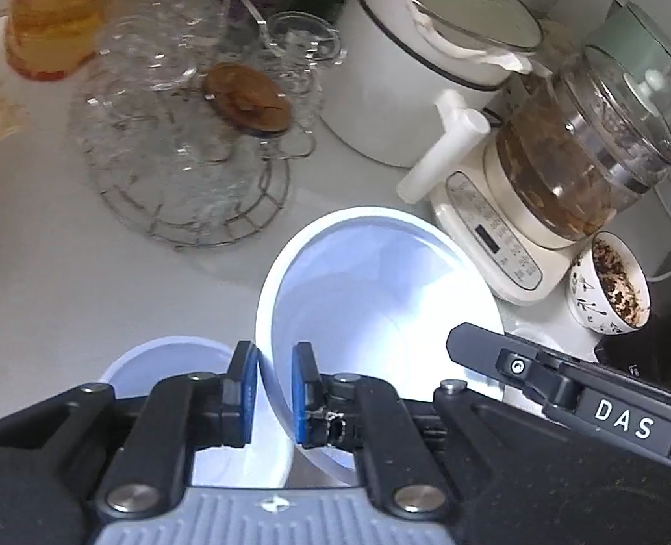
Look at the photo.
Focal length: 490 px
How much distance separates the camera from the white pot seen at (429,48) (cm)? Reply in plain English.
Measured from the camera, the white pot seen at (429,48) is 35.5 cm away.
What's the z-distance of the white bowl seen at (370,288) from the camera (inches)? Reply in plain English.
The white bowl seen at (370,288) sits 8.7 in from the camera.
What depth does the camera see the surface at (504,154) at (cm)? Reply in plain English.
Looking through the camera, the surface at (504,154) is about 46.5 cm away.
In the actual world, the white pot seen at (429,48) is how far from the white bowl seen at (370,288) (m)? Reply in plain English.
The white pot seen at (429,48) and the white bowl seen at (370,288) are 0.236 m apart.
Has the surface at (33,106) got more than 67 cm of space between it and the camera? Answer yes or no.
No.
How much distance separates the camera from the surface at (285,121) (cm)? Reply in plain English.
The distance between the lens and the surface at (285,121) is 26.8 cm.
